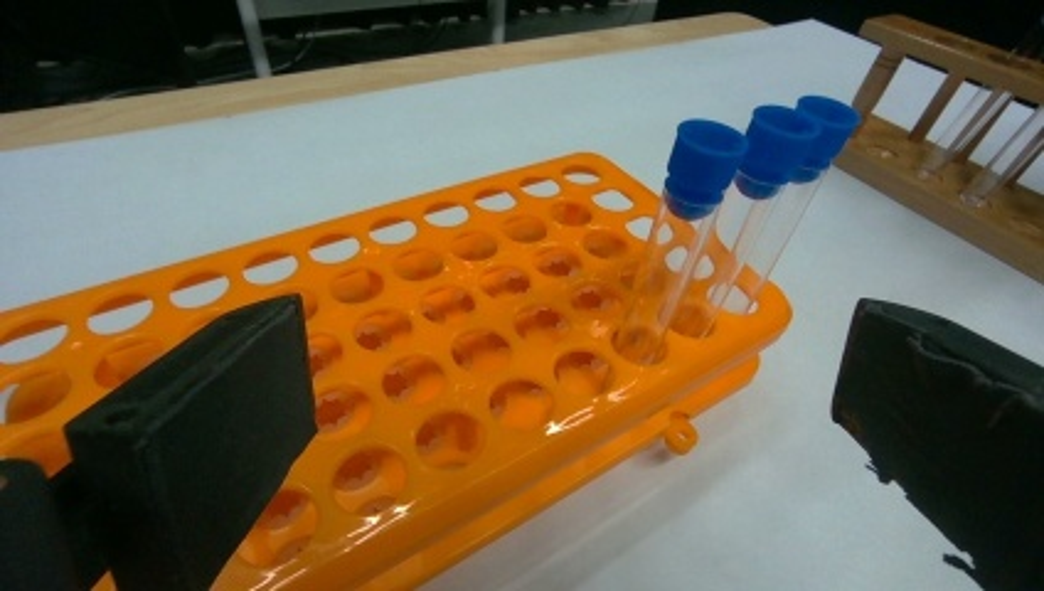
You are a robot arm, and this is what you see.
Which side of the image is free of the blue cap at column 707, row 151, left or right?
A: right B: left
B
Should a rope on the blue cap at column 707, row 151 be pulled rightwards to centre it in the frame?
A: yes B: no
B
